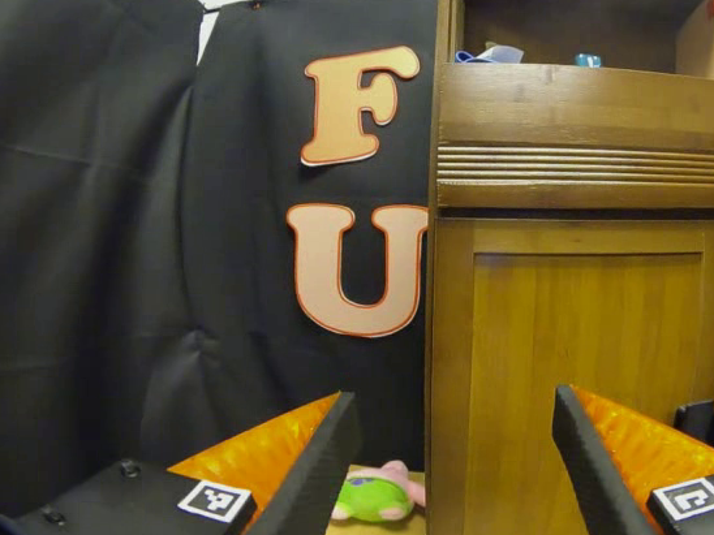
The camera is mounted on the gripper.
the spot at [527, 22] vs the spot at [357, 86] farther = spot at [357, 86]
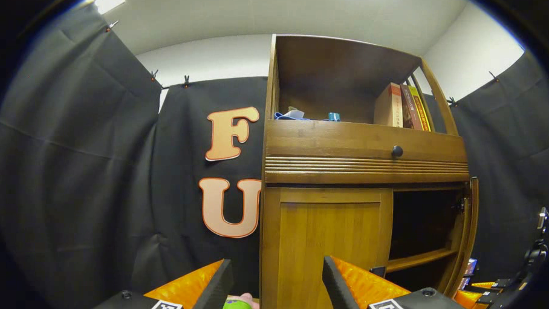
the spot at [196, 48] vs the spot at [140, 102] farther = spot at [196, 48]
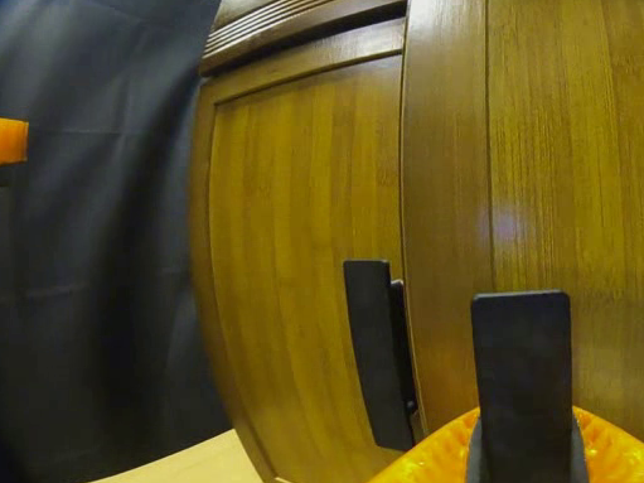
the spot at [498, 92] vs the spot at [356, 346] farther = spot at [356, 346]
